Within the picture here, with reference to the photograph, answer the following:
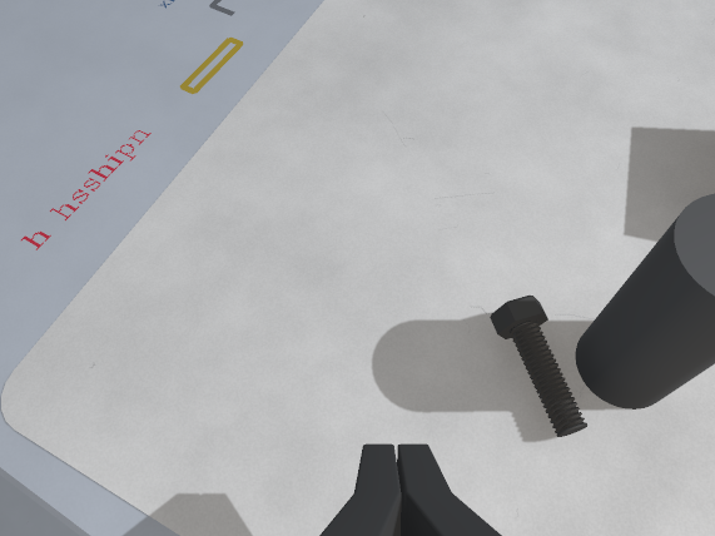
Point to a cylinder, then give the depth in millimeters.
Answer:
[678, 306], 131 millimeters

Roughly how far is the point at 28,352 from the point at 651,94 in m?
0.265

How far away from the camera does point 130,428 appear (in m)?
0.184

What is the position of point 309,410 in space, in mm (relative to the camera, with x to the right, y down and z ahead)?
(-15, 46, 185)

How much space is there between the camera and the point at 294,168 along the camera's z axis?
0.767ft

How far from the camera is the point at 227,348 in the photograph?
19.7 centimetres

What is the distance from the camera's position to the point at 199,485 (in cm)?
17.5

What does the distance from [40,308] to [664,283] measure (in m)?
0.199

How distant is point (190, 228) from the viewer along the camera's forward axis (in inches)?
8.70

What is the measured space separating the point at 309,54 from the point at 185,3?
7.5 cm

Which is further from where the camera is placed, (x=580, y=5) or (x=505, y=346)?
(x=580, y=5)

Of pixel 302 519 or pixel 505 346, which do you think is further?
pixel 505 346

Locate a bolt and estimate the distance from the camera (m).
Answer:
(539,361), 0.179 m

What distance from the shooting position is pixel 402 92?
0.828 ft

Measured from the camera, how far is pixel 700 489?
171 mm

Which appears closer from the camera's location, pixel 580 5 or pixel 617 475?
pixel 617 475

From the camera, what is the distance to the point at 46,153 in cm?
24.3

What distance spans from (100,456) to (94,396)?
0.80 inches

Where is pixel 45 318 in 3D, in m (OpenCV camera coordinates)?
(-0.111, 0.018, 0.205)
